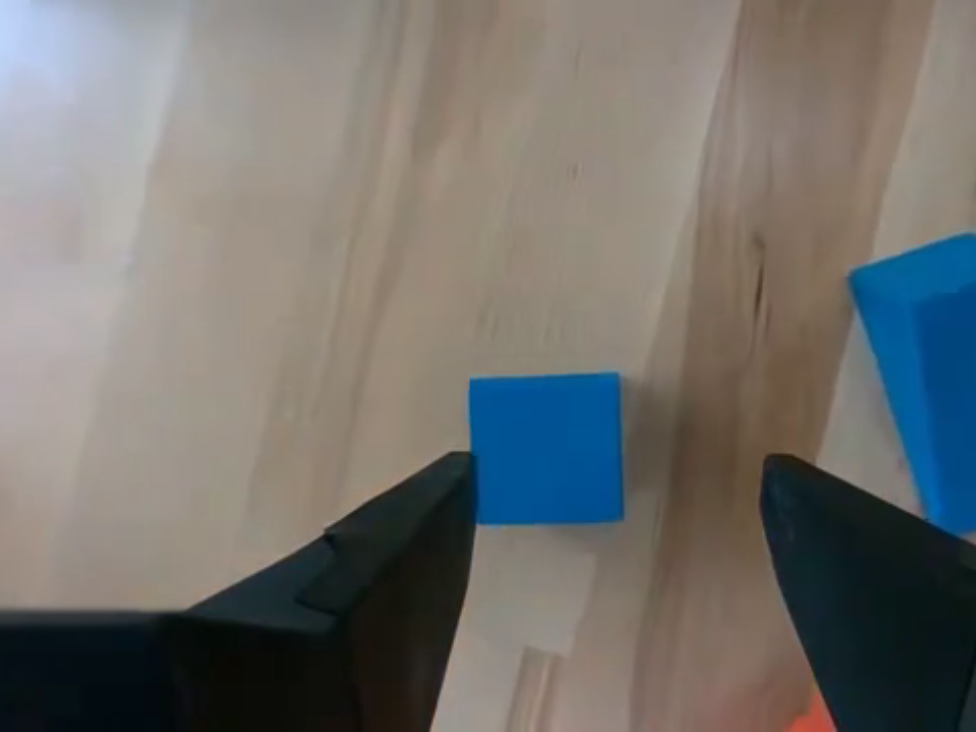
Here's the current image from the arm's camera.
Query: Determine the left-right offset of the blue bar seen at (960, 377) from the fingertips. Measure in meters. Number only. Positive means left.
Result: -0.073
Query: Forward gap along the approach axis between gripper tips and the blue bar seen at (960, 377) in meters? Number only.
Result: 0.034
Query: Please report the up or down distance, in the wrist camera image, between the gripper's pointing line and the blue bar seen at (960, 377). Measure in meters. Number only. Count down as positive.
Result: -0.007
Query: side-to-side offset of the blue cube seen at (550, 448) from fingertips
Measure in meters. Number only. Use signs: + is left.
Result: +0.015
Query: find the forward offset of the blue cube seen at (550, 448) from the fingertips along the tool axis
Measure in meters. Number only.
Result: 0.022
